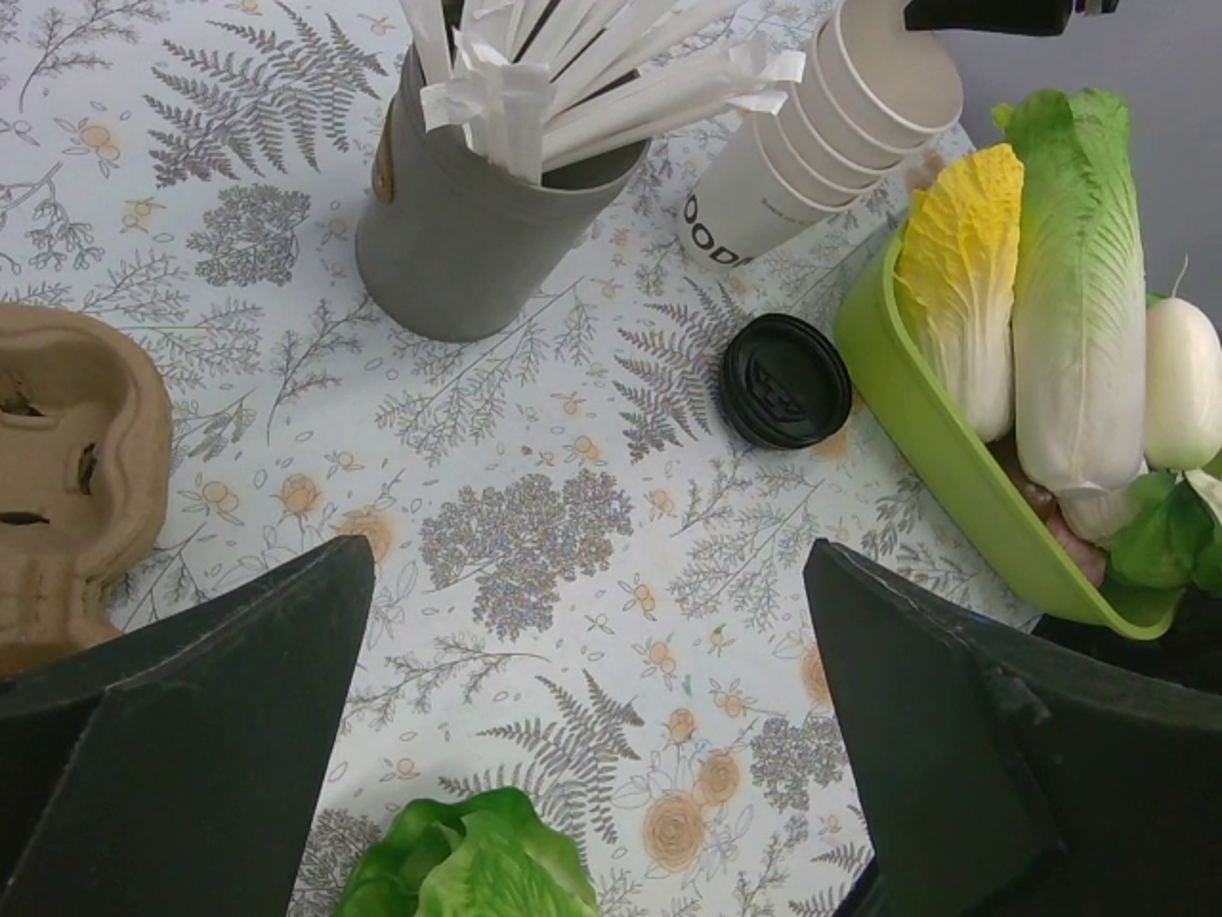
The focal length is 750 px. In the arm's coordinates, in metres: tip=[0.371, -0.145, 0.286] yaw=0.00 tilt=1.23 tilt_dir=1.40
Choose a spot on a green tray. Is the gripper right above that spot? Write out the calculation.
Green tray: pixel (909, 402)
Going straight down, the gripper lands at: (366, 646)
Gap right in the picture ~ 0.339 m
Gap up in the picture ~ 0.174 m
Picture right, in the arm's axes = (cos(yaw), sin(yaw)) = (cos(0.00), sin(0.00)) = (1.000, 0.000)
Picture up, in the arm's axes = (-sin(yaw), cos(yaw)) = (0.000, 1.000)
Move = gap right * picture right + gap up * picture up = 0.339 * (1.000, 0.000) + 0.174 * (0.000, 1.000) = (0.339, 0.174) m
Target = tip + move = (0.371, -0.145) + (0.339, 0.174) = (0.710, 0.029) m
Length of the move = sqrt(0.339**2 + 0.174**2) = 0.381 m
Lined up (within 0.02 m)? 0.381 >= 0.02, so no
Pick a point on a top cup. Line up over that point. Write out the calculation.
Top cup: pixel (892, 77)
Going straight down, the gripper lands at: (366, 646)
Gap right in the picture ~ 0.224 m
Gap up in the picture ~ 0.304 m
Picture right, in the arm's axes = (cos(yaw), sin(yaw)) = (cos(0.00), sin(0.00)) = (1.000, 0.000)
Picture up, in the arm's axes = (-sin(yaw), cos(yaw)) = (0.000, 1.000)
Move = gap right * picture right + gap up * picture up = 0.224 * (1.000, 0.000) + 0.304 * (0.000, 1.000) = (0.224, 0.304) m
Target = tip + move = (0.371, -0.145) + (0.224, 0.304) = (0.595, 0.159) m
Length of the move = sqrt(0.224**2 + 0.304**2) = 0.378 m
Lined up before moving (within 0.02 m)? 0.378 >= 0.02, so no
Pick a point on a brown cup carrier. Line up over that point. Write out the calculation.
Brown cup carrier: pixel (83, 392)
Going straight down, the gripper lands at: (366, 646)
Gap right in the picture ~ -0.132 m
Gap up in the picture ~ 0.092 m
Picture right, in the arm's axes = (cos(yaw), sin(yaw)) = (cos(0.00), sin(0.00)) = (1.000, 0.000)
Picture up, in the arm's axes = (-sin(yaw), cos(yaw)) = (0.000, 1.000)
Move = gap right * picture right + gap up * picture up = -0.132 * (1.000, 0.000) + 0.092 * (0.000, 1.000) = (-0.132, 0.092) m
Target = tip + move = (0.371, -0.145) + (-0.132, 0.092) = (0.239, -0.053) m
Length of the move = sqrt((-0.132)**2 + 0.092**2) = 0.161 m
Lined up before moving (within 0.02 m)? 0.161 >= 0.02, so no
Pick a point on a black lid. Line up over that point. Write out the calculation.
Black lid: pixel (787, 390)
Going straight down, the gripper lands at: (366, 646)
Gap right in the picture ~ 0.256 m
Gap up in the picture ~ 0.177 m
Picture right, in the arm's axes = (cos(yaw), sin(yaw)) = (cos(0.00), sin(0.00)) = (1.000, 0.000)
Picture up, in the arm's axes = (-sin(yaw), cos(yaw)) = (0.000, 1.000)
Move = gap right * picture right + gap up * picture up = 0.256 * (1.000, 0.000) + 0.177 * (0.000, 1.000) = (0.256, 0.177) m
Target = tip + move = (0.371, -0.145) + (0.256, 0.177) = (0.627, 0.032) m
Length of the move = sqrt(0.256**2 + 0.177**2) = 0.311 m
Lined up before moving (within 0.02 m)? 0.311 >= 0.02, so no
